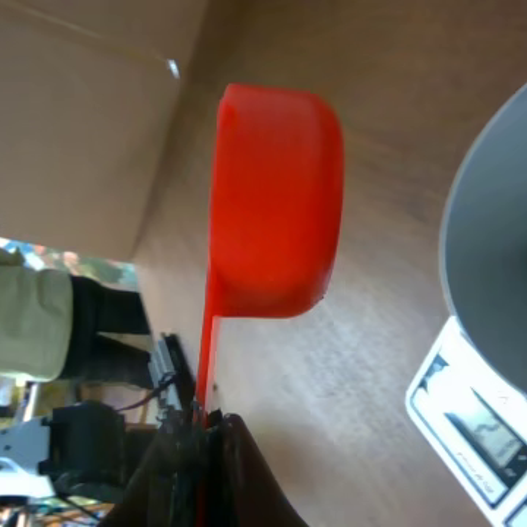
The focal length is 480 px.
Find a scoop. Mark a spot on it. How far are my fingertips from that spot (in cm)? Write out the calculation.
Where the fingertips would meet: pixel (211, 437), depth ~ 9.5 cm
Scoop: pixel (277, 188), depth ~ 10.1 cm
Ahead = object depth - fingertip depth = 10.1 - 9.5 = 0.6 cm
Right of the fingertips ~ 1.4 cm
Down from the fingertips ~ -5.1 cm
Total distance = sqrt(ahead**2 + right**2 + down**2) = sqrt(0.6**2 + 1.4**2 + (-5.1)**2) = 5.3 cm
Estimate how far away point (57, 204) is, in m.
0.923
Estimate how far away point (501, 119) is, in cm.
17.4
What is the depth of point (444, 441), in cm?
25.0
